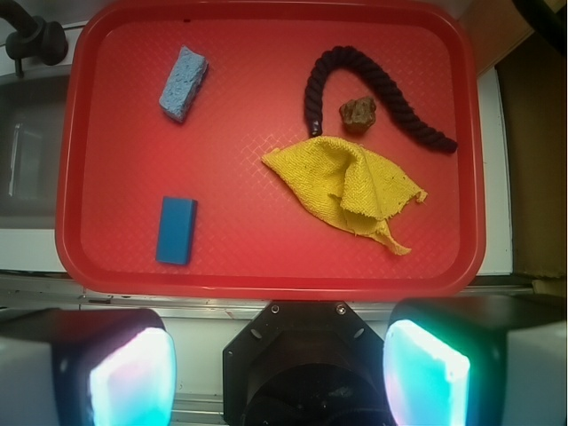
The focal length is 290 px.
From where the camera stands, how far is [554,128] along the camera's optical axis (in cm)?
23.1

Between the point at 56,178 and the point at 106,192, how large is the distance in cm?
6.0

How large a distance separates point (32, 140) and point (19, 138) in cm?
1.7

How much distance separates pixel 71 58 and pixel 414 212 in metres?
0.397

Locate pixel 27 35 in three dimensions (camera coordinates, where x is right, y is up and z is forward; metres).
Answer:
(-0.250, 0.187, 0.267)

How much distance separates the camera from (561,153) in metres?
0.225

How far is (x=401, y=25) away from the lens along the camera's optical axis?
296 millimetres

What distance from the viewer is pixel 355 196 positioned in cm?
23.9

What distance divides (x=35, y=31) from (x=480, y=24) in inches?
17.66

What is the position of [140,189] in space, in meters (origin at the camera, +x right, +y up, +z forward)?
(-0.126, 0.027, 0.283)

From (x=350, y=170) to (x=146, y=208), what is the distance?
192 mm

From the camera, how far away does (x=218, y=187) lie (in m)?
0.283

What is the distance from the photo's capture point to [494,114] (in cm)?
29.2

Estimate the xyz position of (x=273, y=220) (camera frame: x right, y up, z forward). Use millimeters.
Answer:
(4, -3, 281)

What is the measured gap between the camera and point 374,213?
0.244 m

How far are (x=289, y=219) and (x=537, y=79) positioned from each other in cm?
27.0

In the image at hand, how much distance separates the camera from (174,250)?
0.265m

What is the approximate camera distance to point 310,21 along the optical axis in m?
0.298
